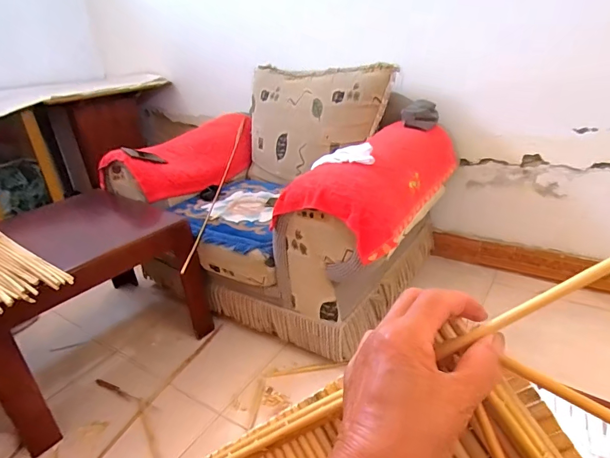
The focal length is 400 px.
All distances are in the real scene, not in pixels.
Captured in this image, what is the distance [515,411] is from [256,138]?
4.855 ft

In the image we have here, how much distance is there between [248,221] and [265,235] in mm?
104

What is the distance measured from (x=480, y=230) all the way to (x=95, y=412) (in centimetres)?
149.8

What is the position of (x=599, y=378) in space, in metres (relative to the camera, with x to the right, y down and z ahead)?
(0.744, 0.378, 1.006)

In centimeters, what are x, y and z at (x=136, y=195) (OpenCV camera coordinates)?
(-60.8, -12.0, 143.5)

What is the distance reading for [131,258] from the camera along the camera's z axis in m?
1.065

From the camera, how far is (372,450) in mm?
193

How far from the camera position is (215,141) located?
157.9cm

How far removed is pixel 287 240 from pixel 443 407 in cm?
86.4

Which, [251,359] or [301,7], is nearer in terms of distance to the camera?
[251,359]

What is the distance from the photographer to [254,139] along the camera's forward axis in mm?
1616

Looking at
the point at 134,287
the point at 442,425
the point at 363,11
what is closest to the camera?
the point at 442,425

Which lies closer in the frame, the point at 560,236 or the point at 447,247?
the point at 560,236

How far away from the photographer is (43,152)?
1.748 m

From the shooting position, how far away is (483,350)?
0.222 meters

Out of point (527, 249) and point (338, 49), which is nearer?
point (527, 249)

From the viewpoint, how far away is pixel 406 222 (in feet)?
3.427

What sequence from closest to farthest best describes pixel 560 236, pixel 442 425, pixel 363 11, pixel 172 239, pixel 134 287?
pixel 442 425
pixel 172 239
pixel 560 236
pixel 134 287
pixel 363 11

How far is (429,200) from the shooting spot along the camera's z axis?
47.30 inches

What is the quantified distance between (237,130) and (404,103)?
67.7cm

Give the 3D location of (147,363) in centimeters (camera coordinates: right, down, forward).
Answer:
(-60.6, 51.6, 153.2)

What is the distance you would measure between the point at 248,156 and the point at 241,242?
60.2cm

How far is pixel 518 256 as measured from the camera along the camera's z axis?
146.1cm
